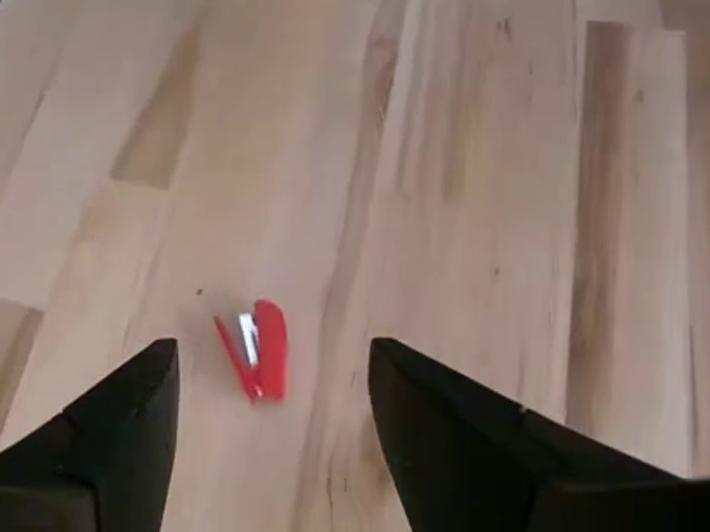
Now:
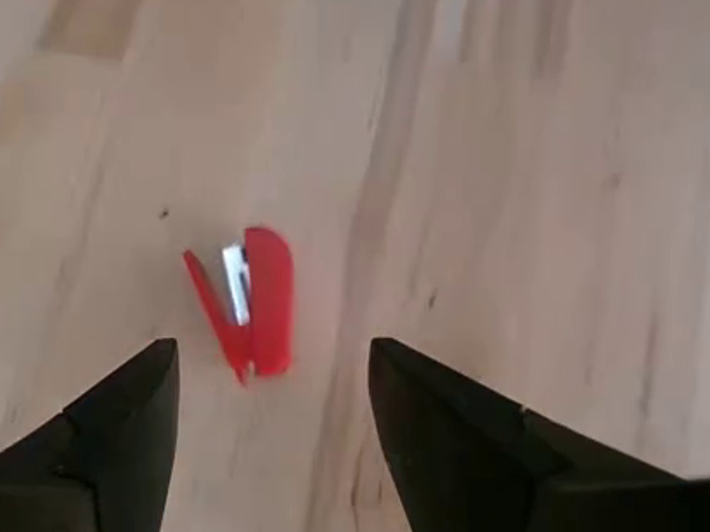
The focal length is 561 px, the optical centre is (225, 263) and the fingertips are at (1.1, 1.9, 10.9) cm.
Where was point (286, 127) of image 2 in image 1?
[281, 234]
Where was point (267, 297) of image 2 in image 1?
[269, 348]
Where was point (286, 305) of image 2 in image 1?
[282, 354]
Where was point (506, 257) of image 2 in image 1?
[426, 324]
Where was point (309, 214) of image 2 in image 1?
[296, 293]
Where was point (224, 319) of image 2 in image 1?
[241, 364]
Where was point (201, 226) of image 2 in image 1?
[225, 300]
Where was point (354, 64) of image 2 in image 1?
[325, 193]
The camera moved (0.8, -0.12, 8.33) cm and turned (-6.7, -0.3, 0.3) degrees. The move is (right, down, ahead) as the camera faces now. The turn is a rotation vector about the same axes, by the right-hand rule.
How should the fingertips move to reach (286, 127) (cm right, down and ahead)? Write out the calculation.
In image 1: (281, 234)
Lens distortion: small
With the camera's turn undone = (281, 234) rotated by (6.7, 0.3, -0.3) degrees = (284, 167)
Parallax in y = 167 - 127 = 40 px
Pixels from centre = 167 - 263 = -96 px
Depth = (focal length · move down - pixels from centre · move ahead) / parallax = (561 · (-0.12) - (-96) · 8.33) / 40 = (-67.32 - (-799.68)) / 40 = 732.36 / 40 = 18.3 cm
Right of the camera = (x - centre x) · depth / focal length = (286 - 225) · 18.3 / 561 = 2.0 cm
Down from the camera = (y - centre y) · depth / focal length = (127 - 263) · 18.3 / 561 = -4.4 cm
Offset = (right, down, depth) - fingertips = (2.0, -4.4, 18.3) - (1.1, 1.9, 10.9) = (0.9, -6.3, 7.4) cm
Between the fingers? no
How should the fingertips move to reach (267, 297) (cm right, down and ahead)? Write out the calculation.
In image 1: (269, 348)
Lens distortion: small
With the camera's turn undone = (269, 348) rotated by (6.7, 0.3, -0.3) degrees = (272, 282)
Parallax in y = 282 - 297 = -15 px
Pixels from centre = 282 - 263 = 19 px
Depth = (focal length · move down - pixels from centre · move ahead) / parallax = (561 · (-0.12) - 19 · 8.33) / (-15) = (-67.32 - 158.27) / (-15) = -225.59 / (-15) = 15.0 cm
Right of the camera = (x - centre x) · depth / focal length = (267 - 225) · 15.0 / 561 = 1.1 cm
Down from the camera = (y - centre y) · depth / focal length = (297 - 263) · 15.0 / 561 = 0.9 cm
Offset = (right, down, depth) - fingertips = (1.1, 0.9, 15.0) - (1.1, 1.9, 10.9) = (0.0, -1.0, 4.1) cm
Between the fingers? no
